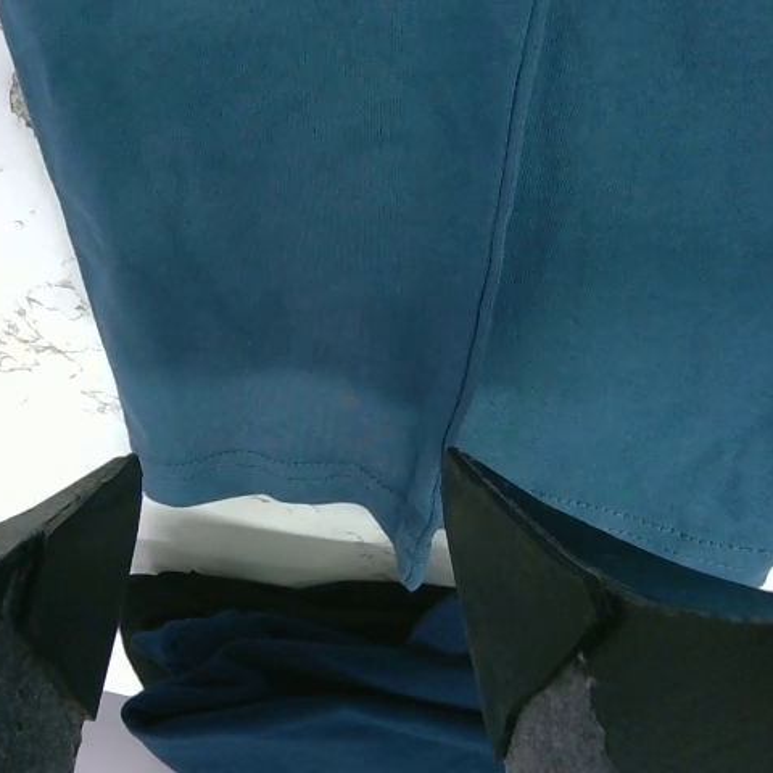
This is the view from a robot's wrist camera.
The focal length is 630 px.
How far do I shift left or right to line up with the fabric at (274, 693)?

5 millimetres left to line up with the fabric at (274, 693).

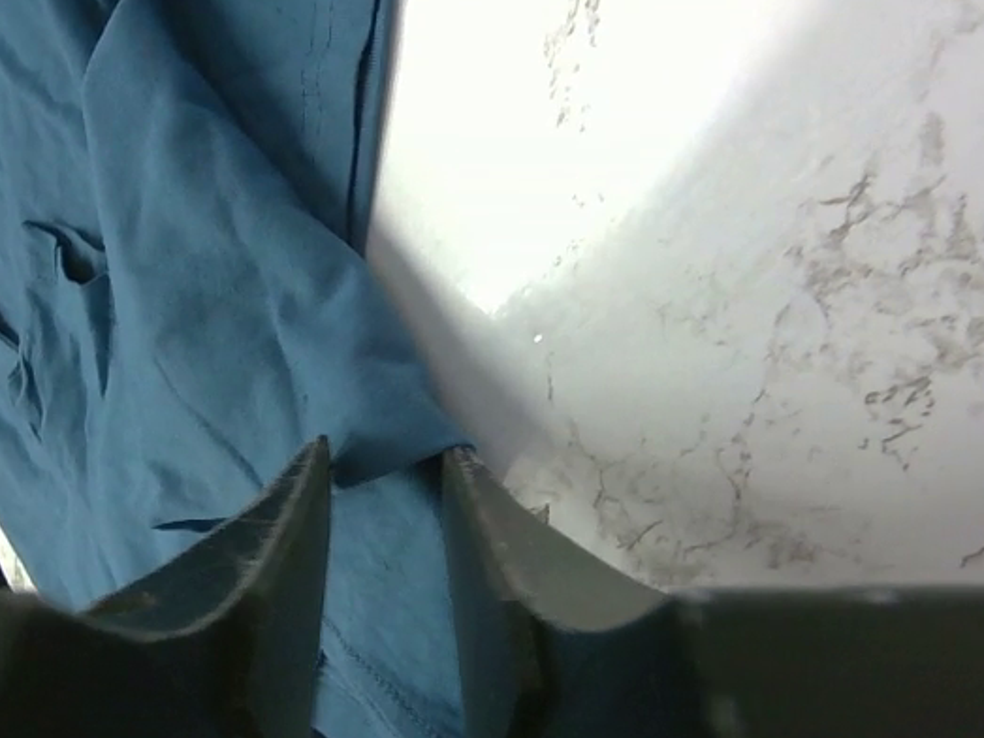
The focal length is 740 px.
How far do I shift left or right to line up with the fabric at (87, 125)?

73 millimetres left to line up with the fabric at (87, 125).

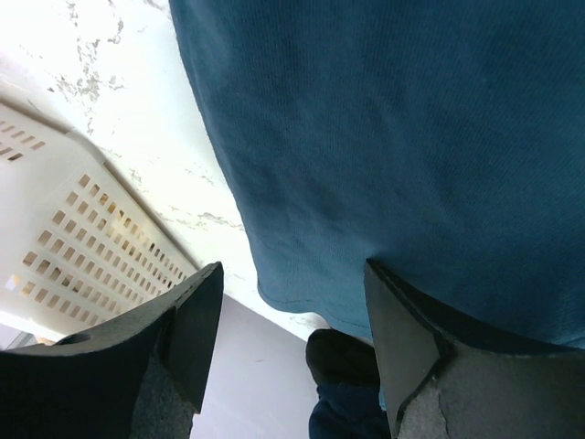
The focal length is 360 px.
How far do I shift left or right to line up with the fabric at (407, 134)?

27 millimetres right to line up with the fabric at (407, 134).

